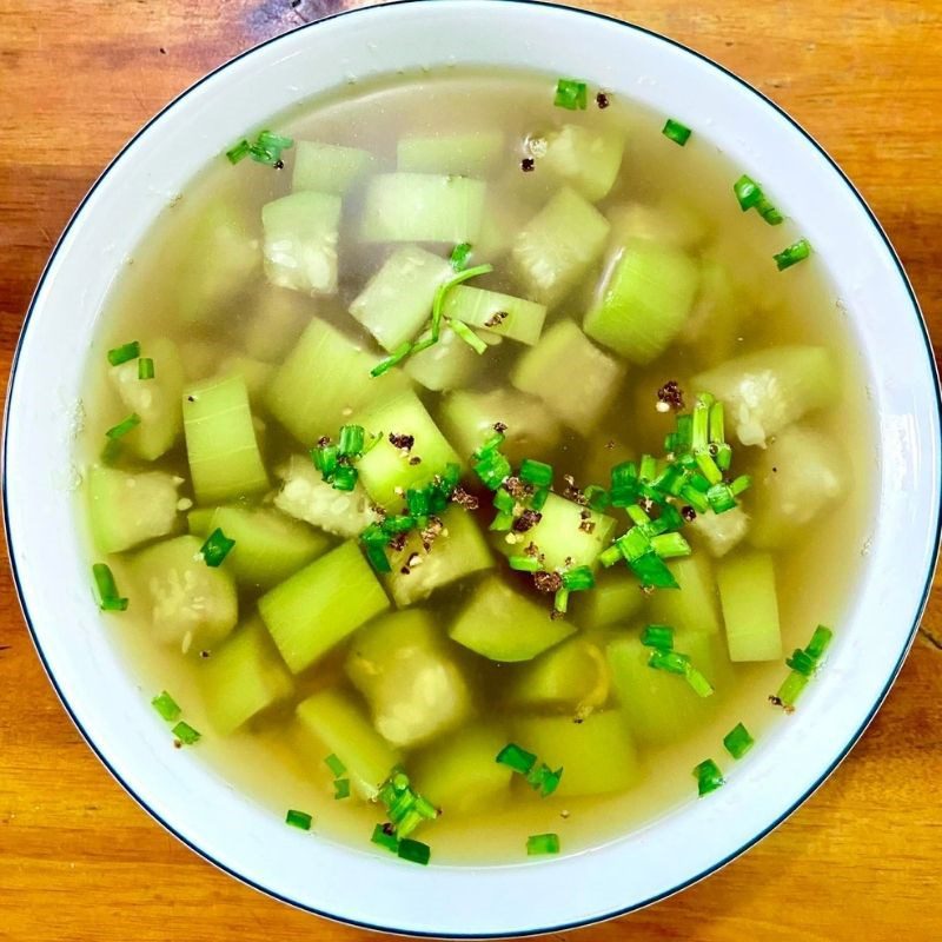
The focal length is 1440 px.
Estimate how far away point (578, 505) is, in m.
0.335
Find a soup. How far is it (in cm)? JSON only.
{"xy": [472, 464], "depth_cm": 33.3}
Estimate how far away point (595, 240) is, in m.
0.341
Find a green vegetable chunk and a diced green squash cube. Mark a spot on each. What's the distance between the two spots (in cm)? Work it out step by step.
Green vegetable chunk: at (409, 678), depth ≈ 33.8 cm
Diced green squash cube: at (771, 389), depth ≈ 34.0 cm
Difference across the image ≈ 10.9 cm
Depth difference = 34.0 - 33.8 = 0.2 cm
Straight-line distance = sqrt(difference across the image^2 + depth difference^2) = sqrt(10.9^2 + 0.2^2) = 10.9 cm
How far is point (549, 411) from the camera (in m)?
0.342
